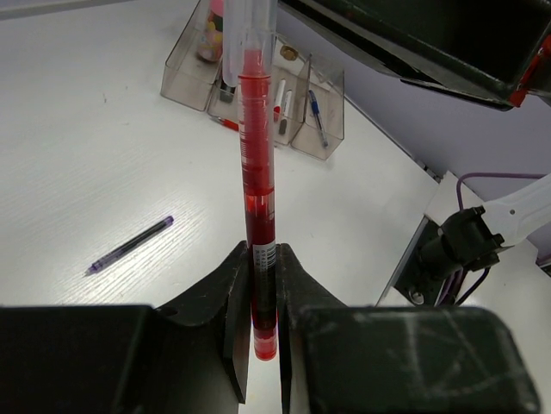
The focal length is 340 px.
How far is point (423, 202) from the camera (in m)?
0.69
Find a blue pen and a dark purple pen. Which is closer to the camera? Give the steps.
Blue pen: pixel (324, 142), depth ~ 59.4 cm
Dark purple pen: pixel (153, 230), depth ~ 42.2 cm
Comparison: 42.2 < 59.4
Answer: dark purple pen
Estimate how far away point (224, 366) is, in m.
0.07
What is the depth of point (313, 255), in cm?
50.7
